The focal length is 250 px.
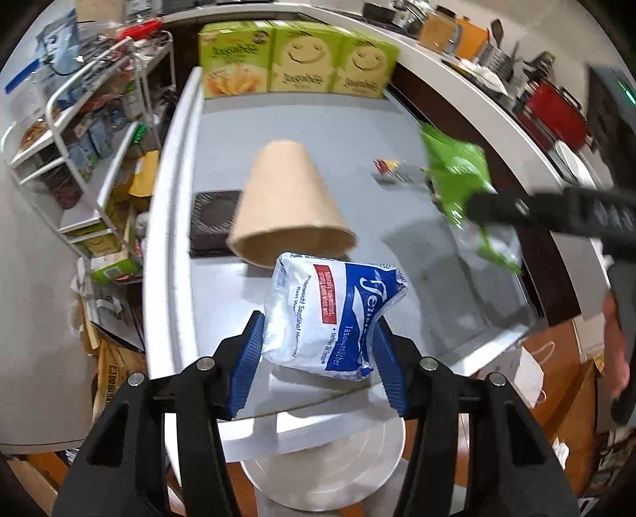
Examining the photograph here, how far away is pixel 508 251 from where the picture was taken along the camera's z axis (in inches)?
4.37

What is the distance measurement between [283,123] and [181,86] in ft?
4.187

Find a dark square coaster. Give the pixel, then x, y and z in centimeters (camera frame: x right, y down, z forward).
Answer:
(212, 222), at (-7.6, -2.7, 16.8)

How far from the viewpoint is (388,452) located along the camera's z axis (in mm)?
319

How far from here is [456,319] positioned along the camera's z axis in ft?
0.618

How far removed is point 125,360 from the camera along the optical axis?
0.488m

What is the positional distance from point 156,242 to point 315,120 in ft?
0.822

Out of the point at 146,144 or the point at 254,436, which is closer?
the point at 254,436

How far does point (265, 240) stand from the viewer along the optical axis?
17.3 cm

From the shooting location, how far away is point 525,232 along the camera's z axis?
22.0 centimetres

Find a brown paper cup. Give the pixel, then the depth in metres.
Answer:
(287, 207), 0.144 metres

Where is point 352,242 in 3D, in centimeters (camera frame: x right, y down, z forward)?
(2.6, -1.2, 17.3)

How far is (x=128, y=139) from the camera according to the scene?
525 mm

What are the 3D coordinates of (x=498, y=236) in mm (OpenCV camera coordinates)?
(104, -13, 109)

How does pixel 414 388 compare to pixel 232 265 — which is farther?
pixel 232 265

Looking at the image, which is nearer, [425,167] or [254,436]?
[254,436]

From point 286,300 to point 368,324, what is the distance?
3.8 centimetres

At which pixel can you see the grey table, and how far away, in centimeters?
[338, 119], 30.1 centimeters

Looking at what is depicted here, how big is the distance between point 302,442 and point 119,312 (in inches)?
29.75

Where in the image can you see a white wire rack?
(79,138)

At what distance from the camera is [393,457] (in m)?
0.304
